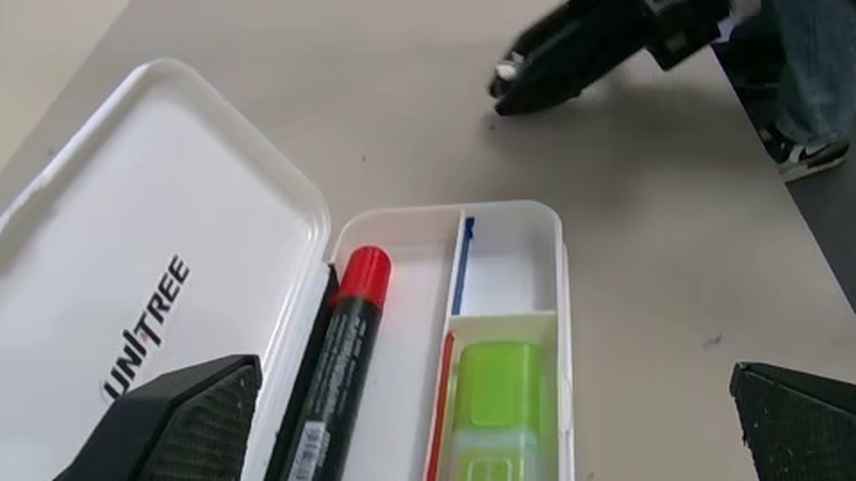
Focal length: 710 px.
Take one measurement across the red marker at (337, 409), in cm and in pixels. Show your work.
Actual size: about 1.6 cm
Edges: (305, 399), (356, 415)
Apparent size = sqrt((356 - 305)^2 + (415 - 399)^2) = 53 px
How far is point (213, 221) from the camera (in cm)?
21.0
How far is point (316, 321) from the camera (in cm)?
23.7
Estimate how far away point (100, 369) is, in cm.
16.2
